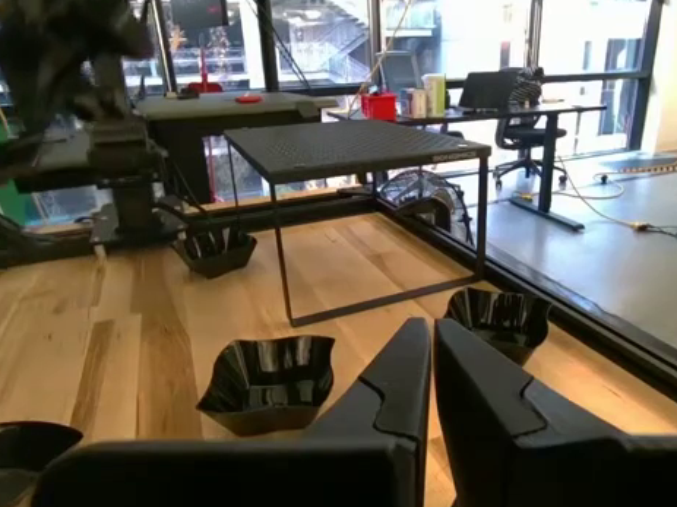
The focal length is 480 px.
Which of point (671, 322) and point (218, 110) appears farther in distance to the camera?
point (671, 322)

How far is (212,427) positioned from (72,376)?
15.3 cm

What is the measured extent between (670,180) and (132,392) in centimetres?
464.3

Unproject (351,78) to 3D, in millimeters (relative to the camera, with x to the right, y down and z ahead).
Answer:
(115, -1372, 3728)

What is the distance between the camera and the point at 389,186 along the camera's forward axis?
2.769 ft

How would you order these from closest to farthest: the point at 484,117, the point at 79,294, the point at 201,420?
the point at 201,420 → the point at 79,294 → the point at 484,117

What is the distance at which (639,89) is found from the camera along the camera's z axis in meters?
4.525

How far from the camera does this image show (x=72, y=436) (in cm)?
33.5

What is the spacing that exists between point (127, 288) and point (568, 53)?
4.903m

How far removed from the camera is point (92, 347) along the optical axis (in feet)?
1.518

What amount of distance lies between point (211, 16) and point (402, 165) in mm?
939

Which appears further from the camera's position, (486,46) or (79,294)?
(486,46)

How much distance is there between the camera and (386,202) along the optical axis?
0.784 m

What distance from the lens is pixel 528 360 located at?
1.190ft

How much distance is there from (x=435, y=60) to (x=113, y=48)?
3.855 metres

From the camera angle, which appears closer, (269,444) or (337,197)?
(269,444)

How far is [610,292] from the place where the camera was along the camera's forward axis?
218.8 cm

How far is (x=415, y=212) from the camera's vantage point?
2.352ft

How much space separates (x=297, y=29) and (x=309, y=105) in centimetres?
271.6

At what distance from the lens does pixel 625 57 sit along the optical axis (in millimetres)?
4463

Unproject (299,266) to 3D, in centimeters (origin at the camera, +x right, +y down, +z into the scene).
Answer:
(-4.7, 1.6, 60.4)

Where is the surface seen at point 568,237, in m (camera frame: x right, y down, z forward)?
(1.458, -0.103, 2.871)

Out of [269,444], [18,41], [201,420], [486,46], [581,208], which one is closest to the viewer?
[269,444]
